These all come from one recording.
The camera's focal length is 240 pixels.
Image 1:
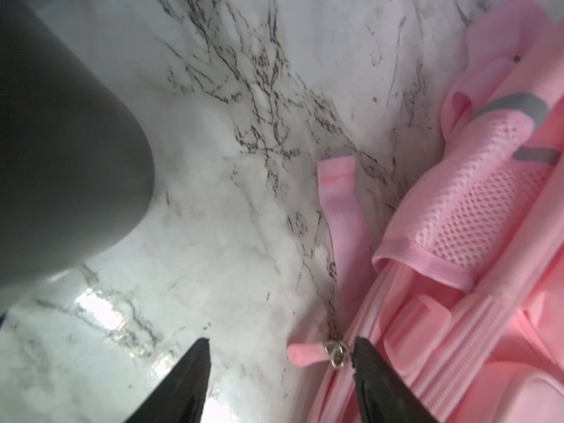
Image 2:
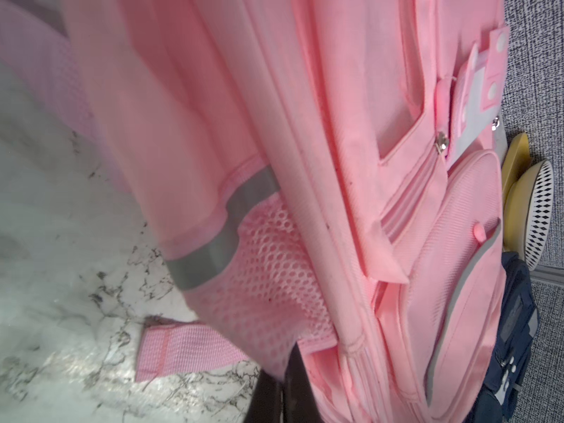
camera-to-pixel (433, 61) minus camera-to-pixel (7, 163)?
6.6 centimeters
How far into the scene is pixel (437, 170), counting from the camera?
16.6 centimeters
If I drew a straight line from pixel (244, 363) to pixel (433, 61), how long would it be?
22.0 centimeters
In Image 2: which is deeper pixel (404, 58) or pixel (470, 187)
pixel (470, 187)
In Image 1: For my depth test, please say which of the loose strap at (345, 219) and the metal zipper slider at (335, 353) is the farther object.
the loose strap
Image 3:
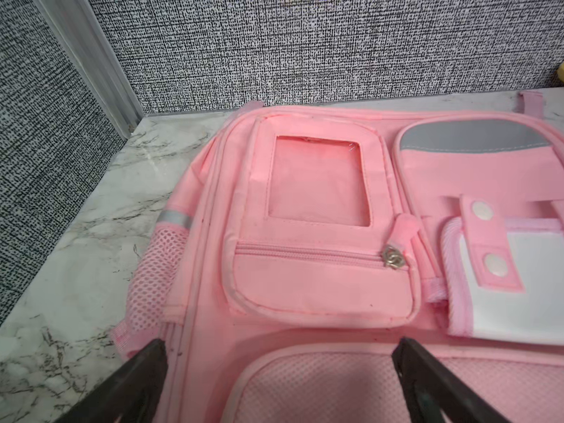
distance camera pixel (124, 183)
29.7 centimeters
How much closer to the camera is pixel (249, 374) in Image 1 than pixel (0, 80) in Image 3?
9.6 centimeters
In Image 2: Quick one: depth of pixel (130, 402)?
11.8 centimeters
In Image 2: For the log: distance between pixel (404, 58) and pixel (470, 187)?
13.6 centimeters
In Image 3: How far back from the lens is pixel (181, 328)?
10.9 centimeters
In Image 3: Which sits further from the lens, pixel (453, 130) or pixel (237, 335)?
pixel (453, 130)
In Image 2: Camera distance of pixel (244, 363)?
15.7 centimeters
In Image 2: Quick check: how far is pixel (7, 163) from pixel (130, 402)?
11.7 centimeters
